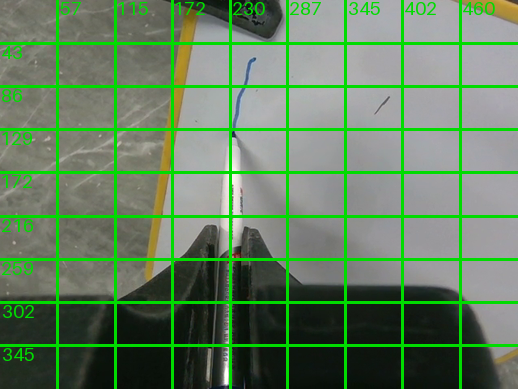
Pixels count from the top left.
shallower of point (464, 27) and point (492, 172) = point (464, 27)
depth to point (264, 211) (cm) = 24.3
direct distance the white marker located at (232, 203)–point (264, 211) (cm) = 9.3
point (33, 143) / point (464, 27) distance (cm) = 35.6
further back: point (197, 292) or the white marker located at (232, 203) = white marker located at (232, 203)
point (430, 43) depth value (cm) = 16.5
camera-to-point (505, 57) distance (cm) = 16.6
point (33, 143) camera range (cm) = 33.0
